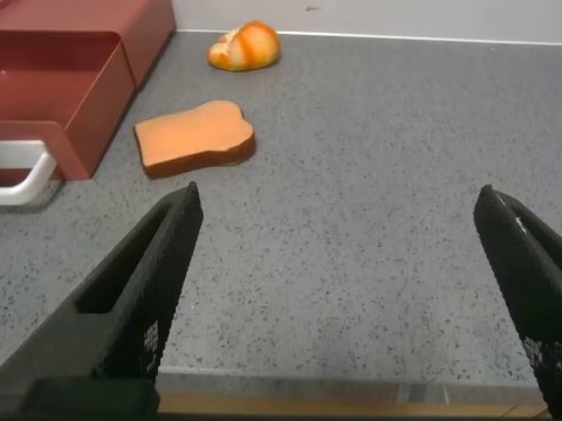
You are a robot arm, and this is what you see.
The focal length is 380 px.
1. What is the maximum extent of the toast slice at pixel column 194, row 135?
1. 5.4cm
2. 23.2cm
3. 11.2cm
3. 11.2cm
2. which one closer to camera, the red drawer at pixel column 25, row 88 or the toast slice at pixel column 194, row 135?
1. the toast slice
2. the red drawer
1. the toast slice
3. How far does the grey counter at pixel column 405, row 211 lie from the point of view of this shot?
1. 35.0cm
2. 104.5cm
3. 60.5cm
1. 35.0cm
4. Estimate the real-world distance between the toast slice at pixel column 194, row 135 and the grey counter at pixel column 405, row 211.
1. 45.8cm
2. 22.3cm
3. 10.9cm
2. 22.3cm
